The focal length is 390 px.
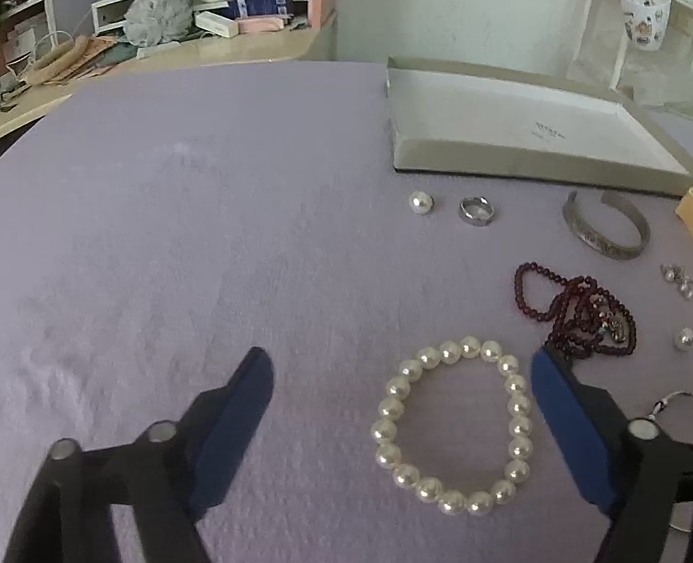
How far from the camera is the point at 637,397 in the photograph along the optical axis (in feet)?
0.452

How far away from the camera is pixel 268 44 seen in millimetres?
507

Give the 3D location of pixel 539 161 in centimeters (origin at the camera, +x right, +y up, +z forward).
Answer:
(13.1, 8.2, 23.3)

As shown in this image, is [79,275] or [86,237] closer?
[79,275]

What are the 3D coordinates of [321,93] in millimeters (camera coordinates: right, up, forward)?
(-28, 178, 340)

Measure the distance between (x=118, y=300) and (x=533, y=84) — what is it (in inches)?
17.28

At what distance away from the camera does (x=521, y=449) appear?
0.129m

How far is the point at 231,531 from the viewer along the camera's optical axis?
0.371 feet

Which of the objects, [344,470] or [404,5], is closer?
[344,470]

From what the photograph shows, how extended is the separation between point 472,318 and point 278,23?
619mm

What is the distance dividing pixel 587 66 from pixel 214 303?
89.9 cm

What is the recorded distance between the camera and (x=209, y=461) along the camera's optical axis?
73 mm

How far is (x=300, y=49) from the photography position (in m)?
0.479

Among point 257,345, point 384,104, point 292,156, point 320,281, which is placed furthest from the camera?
point 384,104

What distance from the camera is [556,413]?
0.283 feet

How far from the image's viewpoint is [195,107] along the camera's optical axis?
1.076 ft

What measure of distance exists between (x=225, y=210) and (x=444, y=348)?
15.0cm

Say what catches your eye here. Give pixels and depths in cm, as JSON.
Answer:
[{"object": "open box", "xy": [532, 157], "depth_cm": 23.1}]
